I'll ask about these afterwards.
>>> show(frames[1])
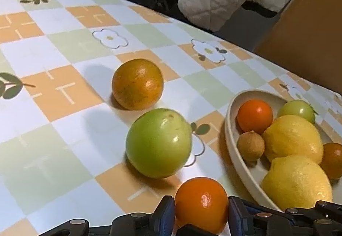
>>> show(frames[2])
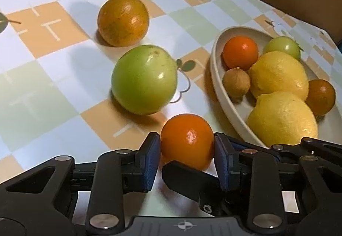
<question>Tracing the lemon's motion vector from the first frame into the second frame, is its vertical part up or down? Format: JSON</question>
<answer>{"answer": "up"}</answer>
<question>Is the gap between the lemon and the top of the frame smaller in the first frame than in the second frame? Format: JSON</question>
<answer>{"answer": "no"}</answer>
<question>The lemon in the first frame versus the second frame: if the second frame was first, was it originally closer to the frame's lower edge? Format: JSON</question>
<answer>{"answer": "no"}</answer>
